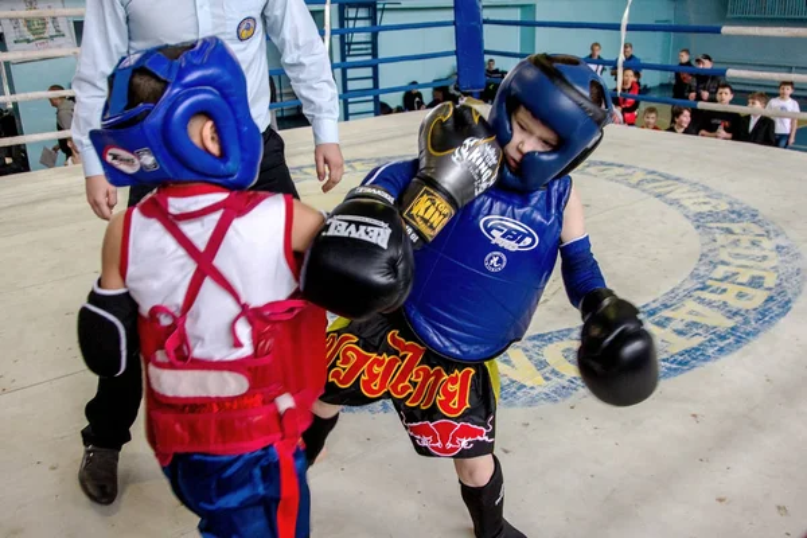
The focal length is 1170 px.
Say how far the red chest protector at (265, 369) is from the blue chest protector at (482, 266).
1.7 feet
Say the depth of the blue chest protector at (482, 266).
7.2 feet
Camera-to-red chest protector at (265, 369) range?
6.1 feet
